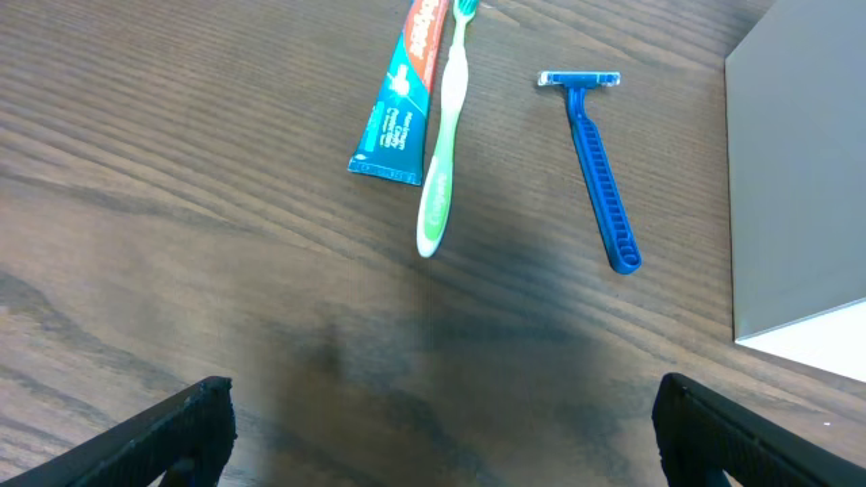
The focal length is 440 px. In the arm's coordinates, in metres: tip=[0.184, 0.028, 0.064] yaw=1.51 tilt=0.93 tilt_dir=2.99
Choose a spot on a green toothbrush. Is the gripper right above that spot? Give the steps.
Green toothbrush: pixel (435, 209)
Spot straight below the gripper: (407, 427)
Gap right in the picture ~ 0.009 m
Gap up in the picture ~ 0.093 m
Picture right, in the arm's axes = (cos(yaw), sin(yaw)) = (cos(1.51), sin(1.51)) = (0.061, 0.998)
Picture up, in the arm's axes = (-sin(yaw), cos(yaw)) = (-0.998, 0.061)
Move = gap right * picture right + gap up * picture up = 0.009 * (0.061, 0.998) + 0.093 * (-0.998, 0.061) = (-0.092, 0.015) m
New position = tip + move = (0.184, 0.028) + (-0.092, 0.015) = (0.092, 0.043) m
Length of the move = sqrt((-0.092)**2 + 0.015**2) = 0.093 m
Lined up (within 0.02 m)? 0.093 >= 0.02, so no
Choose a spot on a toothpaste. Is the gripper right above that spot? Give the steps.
Toothpaste: pixel (389, 154)
Spot straight below the gripper: (407, 427)
Gap right in the picture ~ -0.013 m
Gap up in the picture ~ 0.118 m
Picture right, in the arm's axes = (cos(yaw), sin(yaw)) = (cos(1.51), sin(1.51)) = (0.061, 0.998)
Picture up, in the arm's axes = (-sin(yaw), cos(yaw)) = (-0.998, 0.061)
Move = gap right * picture right + gap up * picture up = -0.013 * (0.061, 0.998) + 0.118 * (-0.998, 0.061) = (-0.119, -0.006) m
New position = tip + move = (0.184, 0.028) + (-0.119, -0.006) = (0.065, 0.022) m
Length of the move = sqrt((-0.119)**2 + (-0.006)**2) = 0.119 m
Lined up (within 0.02 m)? 0.119 >= 0.02, so no
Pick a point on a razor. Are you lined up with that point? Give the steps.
Razor: pixel (578, 81)
Spot straight below the gripper: (407, 427)
Gap right in the picture ~ 0.088 m
Gap up in the picture ~ 0.179 m
Picture right, in the arm's axes = (cos(yaw), sin(yaw)) = (cos(1.51), sin(1.51)) = (0.061, 0.998)
Picture up, in the arm's axes = (-sin(yaw), cos(yaw)) = (-0.998, 0.061)
Move = gap right * picture right + gap up * picture up = 0.088 * (0.061, 0.998) + 0.179 * (-0.998, 0.061) = (-0.173, 0.099) m
New position = tip + move = (0.184, 0.028) + (-0.173, 0.099) = (0.011, 0.127) m
Length of the move = sqrt((-0.173)**2 + 0.099**2) = 0.199 m
Lined up (within 0.02 m)? 0.199 >= 0.02, so no
